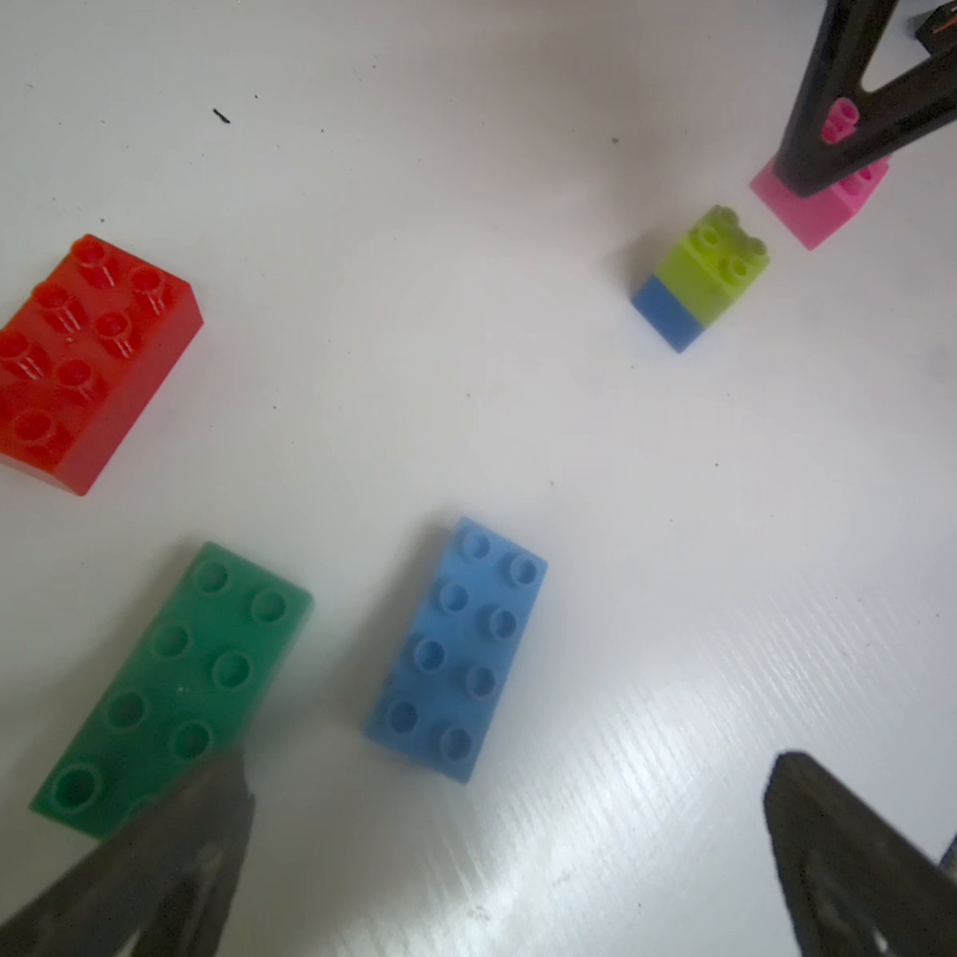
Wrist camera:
Prompt: How much should the claw move across and up or down to aim at the red brick near (68,357)?
Response: 11.5 cm left, 5.1 cm up

Prompt: Tell me whether the green brick near (175,679) is left or right of the end effector.
Response: Left

Prompt: Ignoring left-right and up-down, how far ahead of the fingers along the approach axis is the red brick near (68,357)?
Response: 7.6 cm

Prompt: Still short of the green brick near (175,679) after the jaws advance 2 cm straight ahead? Write 1 for yes and 0 for no.
Response: 1

